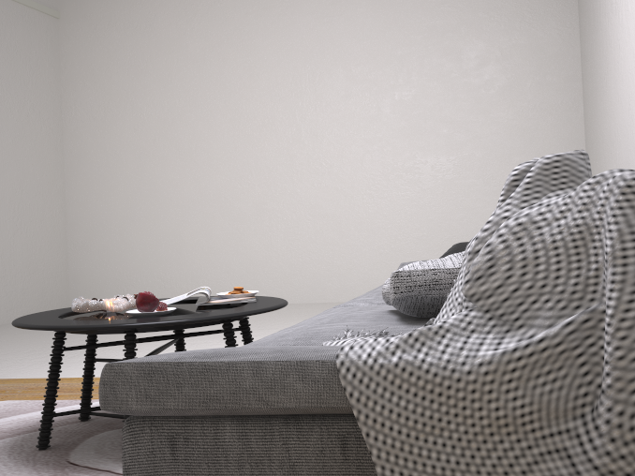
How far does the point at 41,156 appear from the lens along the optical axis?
815 cm

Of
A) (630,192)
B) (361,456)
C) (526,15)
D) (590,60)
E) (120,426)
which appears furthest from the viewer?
(526,15)

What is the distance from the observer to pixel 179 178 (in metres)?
8.19

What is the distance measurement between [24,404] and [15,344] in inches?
97.9

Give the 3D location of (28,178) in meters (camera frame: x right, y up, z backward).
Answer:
(-2.67, 0.56, -7.94)

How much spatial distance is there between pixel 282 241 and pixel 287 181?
0.57 meters

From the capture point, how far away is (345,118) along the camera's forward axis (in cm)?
774

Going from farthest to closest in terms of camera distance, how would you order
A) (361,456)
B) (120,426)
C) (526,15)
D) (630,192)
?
(526,15) → (120,426) → (361,456) → (630,192)

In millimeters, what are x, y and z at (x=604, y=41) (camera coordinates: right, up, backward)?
(1658, 1136, -4646)

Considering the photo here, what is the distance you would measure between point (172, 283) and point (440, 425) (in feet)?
23.4

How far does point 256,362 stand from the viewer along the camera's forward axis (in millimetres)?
1387

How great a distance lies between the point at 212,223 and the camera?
812 cm

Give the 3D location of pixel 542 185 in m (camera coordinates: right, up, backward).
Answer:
(0.42, 0.10, -1.51)

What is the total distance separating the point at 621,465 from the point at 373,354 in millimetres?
412

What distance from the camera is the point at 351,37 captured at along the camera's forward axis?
7.70 m

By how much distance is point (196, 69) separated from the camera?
812cm

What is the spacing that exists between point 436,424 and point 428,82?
21.4 feet

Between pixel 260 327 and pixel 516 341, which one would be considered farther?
pixel 260 327

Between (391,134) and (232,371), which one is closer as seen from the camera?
(232,371)

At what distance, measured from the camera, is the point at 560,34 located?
7.19 meters

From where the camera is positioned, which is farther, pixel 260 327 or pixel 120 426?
pixel 260 327

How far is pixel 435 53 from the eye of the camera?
749 cm

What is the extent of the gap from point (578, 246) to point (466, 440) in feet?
1.15
